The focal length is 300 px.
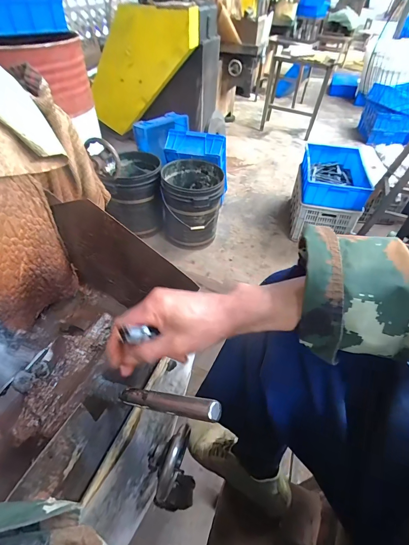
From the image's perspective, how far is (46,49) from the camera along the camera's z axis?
1392 mm

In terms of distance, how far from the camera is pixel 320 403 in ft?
1.129

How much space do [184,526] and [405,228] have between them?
1746 mm

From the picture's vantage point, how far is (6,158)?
17.73 inches

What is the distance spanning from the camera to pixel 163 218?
1.908 metres

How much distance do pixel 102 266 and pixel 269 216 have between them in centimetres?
184.8

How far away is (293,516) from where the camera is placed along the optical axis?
1.965 feet

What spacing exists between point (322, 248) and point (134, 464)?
15.98 inches

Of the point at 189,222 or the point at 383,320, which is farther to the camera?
the point at 189,222

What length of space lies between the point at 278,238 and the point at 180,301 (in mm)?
1851

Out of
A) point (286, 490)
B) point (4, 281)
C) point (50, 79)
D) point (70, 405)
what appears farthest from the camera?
point (50, 79)

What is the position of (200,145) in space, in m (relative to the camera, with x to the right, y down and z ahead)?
(-0.022, -0.768, 1.823)

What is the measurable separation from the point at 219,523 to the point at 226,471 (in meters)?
0.091

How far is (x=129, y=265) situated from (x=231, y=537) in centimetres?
55.2

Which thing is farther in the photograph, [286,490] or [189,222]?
[189,222]

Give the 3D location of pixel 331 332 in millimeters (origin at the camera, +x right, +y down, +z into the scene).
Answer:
(120, 57, 285)

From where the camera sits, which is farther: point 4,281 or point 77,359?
point 4,281

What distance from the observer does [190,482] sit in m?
0.711

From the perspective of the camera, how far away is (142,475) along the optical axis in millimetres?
478

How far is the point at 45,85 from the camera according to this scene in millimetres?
504

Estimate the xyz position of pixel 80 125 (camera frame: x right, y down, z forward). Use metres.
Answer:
(-0.721, -0.856, 1.746)

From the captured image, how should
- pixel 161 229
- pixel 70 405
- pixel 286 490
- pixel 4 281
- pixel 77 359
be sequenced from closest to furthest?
pixel 70 405 < pixel 77 359 < pixel 4 281 < pixel 286 490 < pixel 161 229

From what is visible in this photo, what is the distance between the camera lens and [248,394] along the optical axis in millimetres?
465
